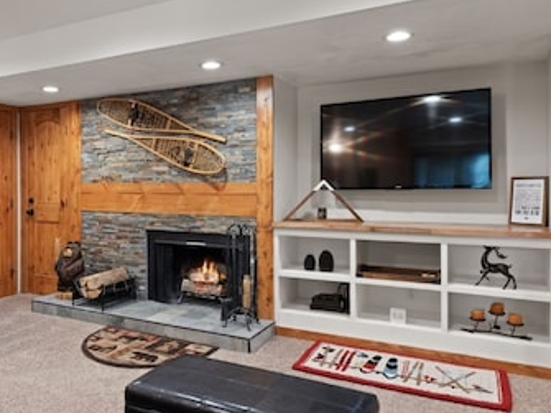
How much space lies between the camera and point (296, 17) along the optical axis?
283 centimetres

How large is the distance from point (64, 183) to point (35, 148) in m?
0.64

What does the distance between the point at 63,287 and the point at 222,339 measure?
6.78ft

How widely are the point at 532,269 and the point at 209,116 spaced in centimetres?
286

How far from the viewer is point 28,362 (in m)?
3.25

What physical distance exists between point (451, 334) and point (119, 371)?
2.36 meters

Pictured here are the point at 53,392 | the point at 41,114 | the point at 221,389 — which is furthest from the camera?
the point at 41,114

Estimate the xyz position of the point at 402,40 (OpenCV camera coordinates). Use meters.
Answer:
(0.79, -1.07, 3.25)

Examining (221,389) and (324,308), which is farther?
(324,308)

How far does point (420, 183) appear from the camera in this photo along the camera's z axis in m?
4.14

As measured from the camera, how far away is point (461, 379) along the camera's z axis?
3.35m

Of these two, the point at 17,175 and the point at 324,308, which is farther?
the point at 17,175

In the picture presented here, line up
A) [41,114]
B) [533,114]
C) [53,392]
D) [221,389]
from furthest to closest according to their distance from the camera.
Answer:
[41,114]
[533,114]
[53,392]
[221,389]

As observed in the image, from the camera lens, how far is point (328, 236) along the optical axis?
403 centimetres

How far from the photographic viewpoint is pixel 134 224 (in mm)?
4681

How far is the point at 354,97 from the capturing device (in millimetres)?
4494

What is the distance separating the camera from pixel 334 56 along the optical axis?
3615mm

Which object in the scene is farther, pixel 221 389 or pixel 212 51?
pixel 212 51

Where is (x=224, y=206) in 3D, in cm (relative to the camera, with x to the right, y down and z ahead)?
(-48, 0, 431)

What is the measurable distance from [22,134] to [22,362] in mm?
3076

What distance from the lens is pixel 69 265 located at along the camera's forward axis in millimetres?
4673

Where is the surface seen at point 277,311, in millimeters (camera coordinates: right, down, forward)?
(-11, 890, 4168)

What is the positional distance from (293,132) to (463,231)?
5.68 ft
